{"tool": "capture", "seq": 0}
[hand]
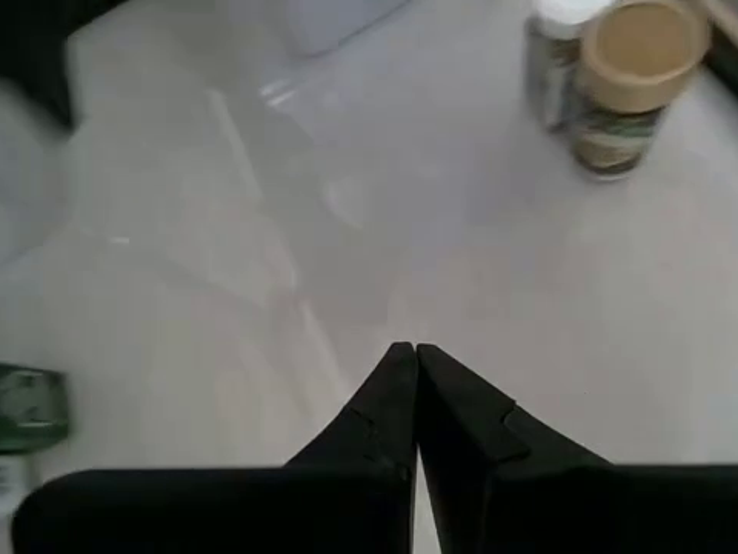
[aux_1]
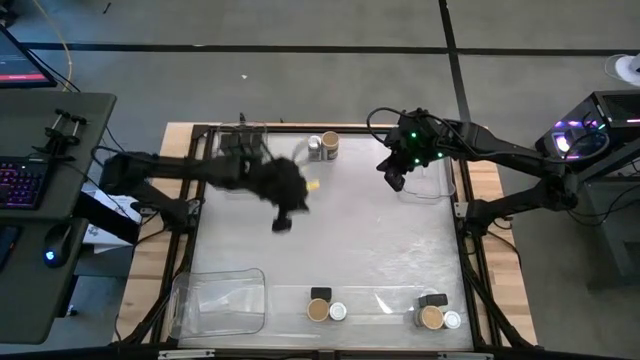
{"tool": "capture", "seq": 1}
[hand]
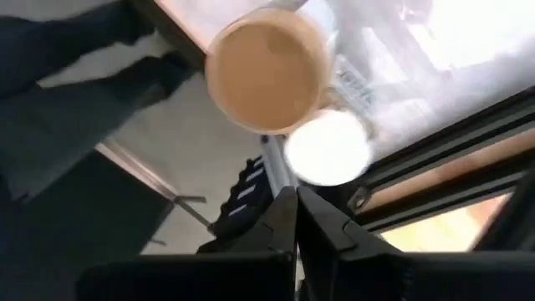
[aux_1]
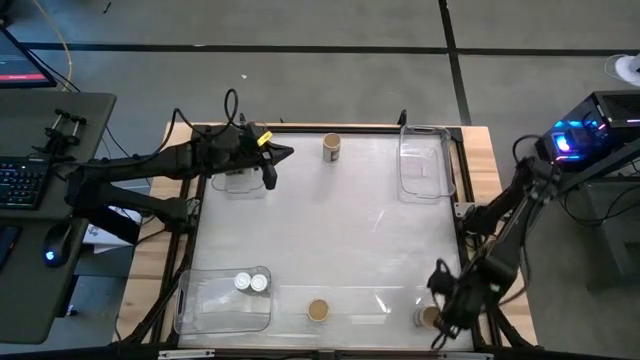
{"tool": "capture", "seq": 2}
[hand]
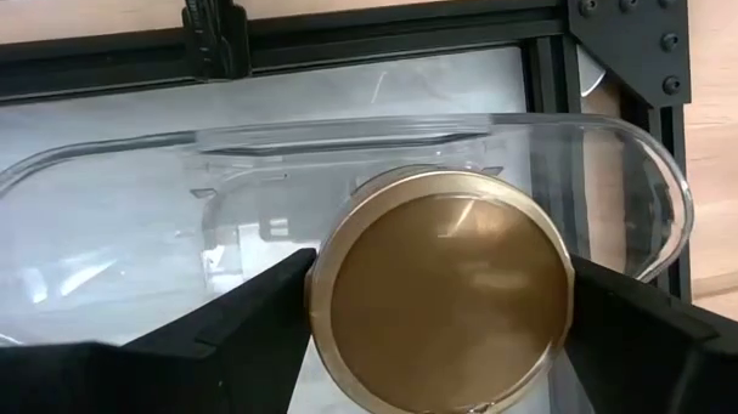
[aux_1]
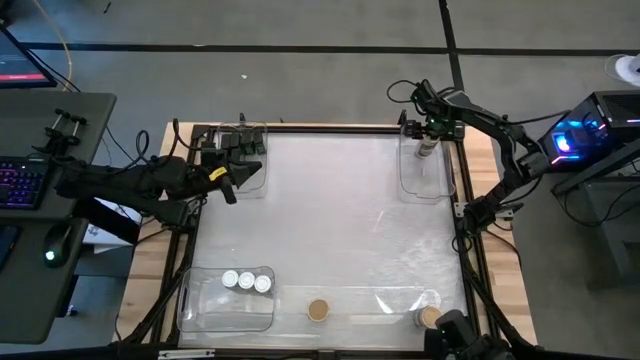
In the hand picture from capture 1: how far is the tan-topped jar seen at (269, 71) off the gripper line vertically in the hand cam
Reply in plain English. In gripper coordinates, the vertical delta from the gripper's pointing axis to the tan-topped jar seen at (269, 71) is 1.8 inches up.
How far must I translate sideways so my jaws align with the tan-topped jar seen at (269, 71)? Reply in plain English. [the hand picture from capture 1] The left/right gap between the gripper fingers and the tan-topped jar seen at (269, 71) measures 0.4 inches left.
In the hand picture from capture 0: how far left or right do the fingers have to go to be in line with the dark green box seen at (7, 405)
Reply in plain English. The left/right gap between the gripper fingers and the dark green box seen at (7, 405) measures 10.5 inches left.
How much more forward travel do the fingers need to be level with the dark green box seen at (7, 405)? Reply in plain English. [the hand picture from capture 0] The forward offset of the dark green box seen at (7, 405) from the gripper's fingertips along the approach axis is 7.8 inches.
